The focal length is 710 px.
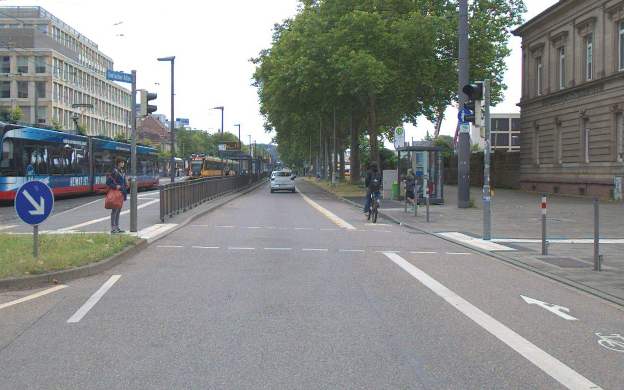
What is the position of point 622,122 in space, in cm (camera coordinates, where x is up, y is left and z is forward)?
(311, -1393, 3270)

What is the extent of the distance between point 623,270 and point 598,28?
26554 mm

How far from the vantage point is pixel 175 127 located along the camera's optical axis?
21863mm

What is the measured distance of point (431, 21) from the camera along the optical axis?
42.1 m

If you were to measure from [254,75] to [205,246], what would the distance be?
42515 mm

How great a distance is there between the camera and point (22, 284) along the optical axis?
8899 mm

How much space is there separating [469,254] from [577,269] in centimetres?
230

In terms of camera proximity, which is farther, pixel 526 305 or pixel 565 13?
pixel 565 13

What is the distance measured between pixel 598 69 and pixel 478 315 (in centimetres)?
3021

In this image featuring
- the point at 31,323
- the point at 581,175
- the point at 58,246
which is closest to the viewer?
the point at 31,323

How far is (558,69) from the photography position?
39912 mm

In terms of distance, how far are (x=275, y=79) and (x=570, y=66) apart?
17.9 metres

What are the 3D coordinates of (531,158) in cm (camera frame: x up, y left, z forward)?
(212, -1324, 4366)

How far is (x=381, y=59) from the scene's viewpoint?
4524 cm

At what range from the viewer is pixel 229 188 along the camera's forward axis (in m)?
41.0

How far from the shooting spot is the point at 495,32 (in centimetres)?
4916

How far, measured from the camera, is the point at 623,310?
27.0 feet

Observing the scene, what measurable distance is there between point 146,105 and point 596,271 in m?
9.90

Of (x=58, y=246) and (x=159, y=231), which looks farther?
(x=159, y=231)

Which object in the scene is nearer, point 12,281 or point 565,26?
point 12,281

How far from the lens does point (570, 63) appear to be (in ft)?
124

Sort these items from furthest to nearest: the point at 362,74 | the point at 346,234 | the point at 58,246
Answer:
the point at 362,74
the point at 346,234
the point at 58,246

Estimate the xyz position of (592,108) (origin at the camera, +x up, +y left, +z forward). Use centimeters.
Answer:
(399, -1357, 3509)
